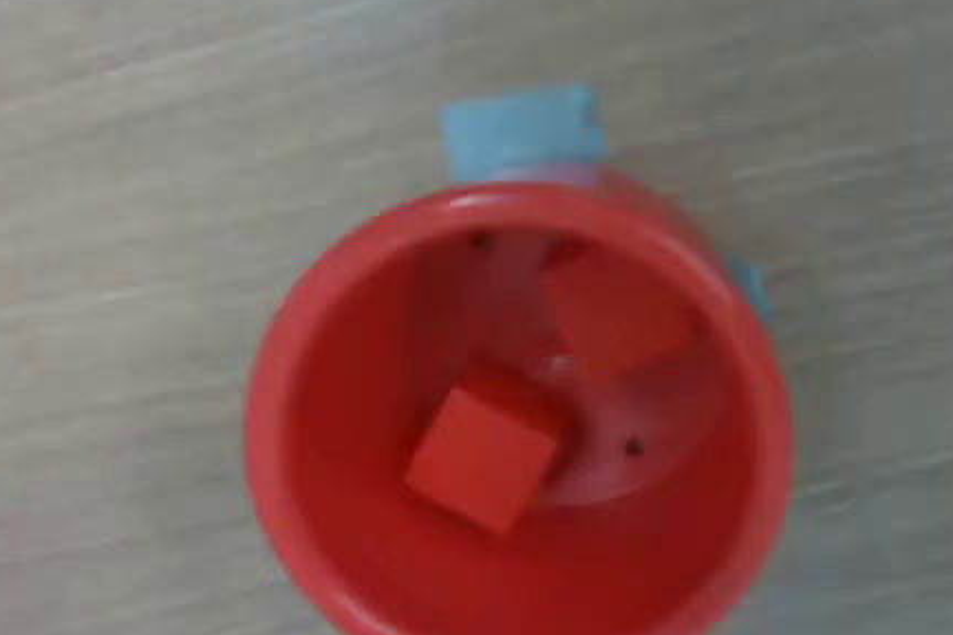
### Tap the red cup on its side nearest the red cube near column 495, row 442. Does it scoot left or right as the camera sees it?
right

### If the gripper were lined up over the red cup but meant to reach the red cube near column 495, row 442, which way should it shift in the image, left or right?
left

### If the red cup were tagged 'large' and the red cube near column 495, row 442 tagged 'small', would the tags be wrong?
no

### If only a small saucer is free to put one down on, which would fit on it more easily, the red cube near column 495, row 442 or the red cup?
the red cube

